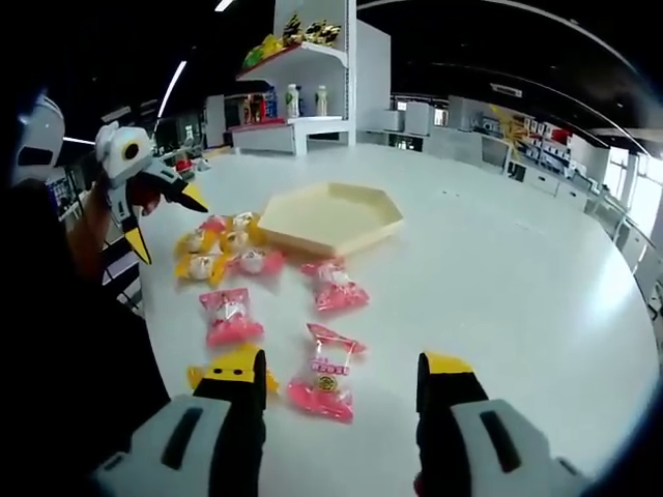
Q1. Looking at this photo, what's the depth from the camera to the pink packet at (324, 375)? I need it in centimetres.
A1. Looks like 12.6 centimetres.

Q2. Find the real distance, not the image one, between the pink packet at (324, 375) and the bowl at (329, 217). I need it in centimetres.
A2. Around 25.0 centimetres.

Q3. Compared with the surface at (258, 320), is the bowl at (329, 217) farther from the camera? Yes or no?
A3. Yes.

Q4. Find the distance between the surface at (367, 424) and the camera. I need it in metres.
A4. Approximately 0.110 metres.

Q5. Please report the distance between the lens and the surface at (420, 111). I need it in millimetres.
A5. 1927 millimetres from the camera.

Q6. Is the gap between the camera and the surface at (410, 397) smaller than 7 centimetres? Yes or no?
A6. No.

